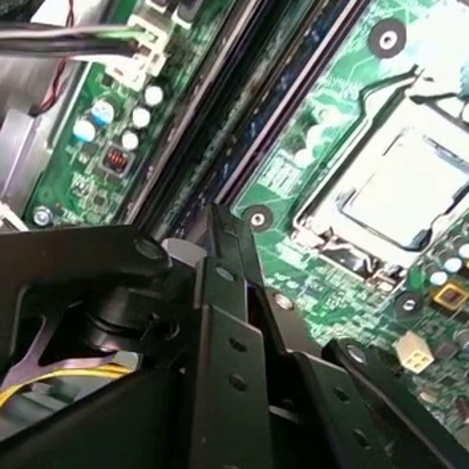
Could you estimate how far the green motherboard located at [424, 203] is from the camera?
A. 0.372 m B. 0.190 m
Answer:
B. 0.190 m
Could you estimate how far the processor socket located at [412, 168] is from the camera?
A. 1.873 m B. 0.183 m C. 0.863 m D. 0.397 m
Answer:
B. 0.183 m
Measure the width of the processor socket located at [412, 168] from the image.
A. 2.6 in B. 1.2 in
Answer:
A. 2.6 in
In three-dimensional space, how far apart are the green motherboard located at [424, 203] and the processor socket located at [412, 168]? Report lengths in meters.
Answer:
0.015 m
